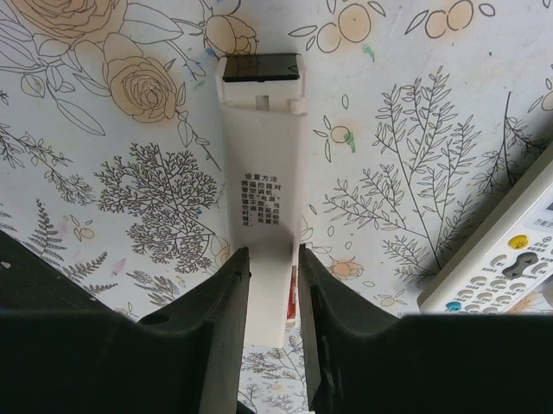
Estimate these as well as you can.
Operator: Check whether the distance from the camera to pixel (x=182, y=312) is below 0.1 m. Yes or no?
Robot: yes
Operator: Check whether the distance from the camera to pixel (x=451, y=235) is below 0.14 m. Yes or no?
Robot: no
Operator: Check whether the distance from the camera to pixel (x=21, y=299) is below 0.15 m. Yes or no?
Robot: no
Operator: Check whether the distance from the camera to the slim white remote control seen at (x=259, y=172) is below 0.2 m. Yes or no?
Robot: yes
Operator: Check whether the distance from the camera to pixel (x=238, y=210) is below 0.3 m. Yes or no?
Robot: yes
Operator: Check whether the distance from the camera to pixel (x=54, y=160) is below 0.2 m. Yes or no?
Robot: yes
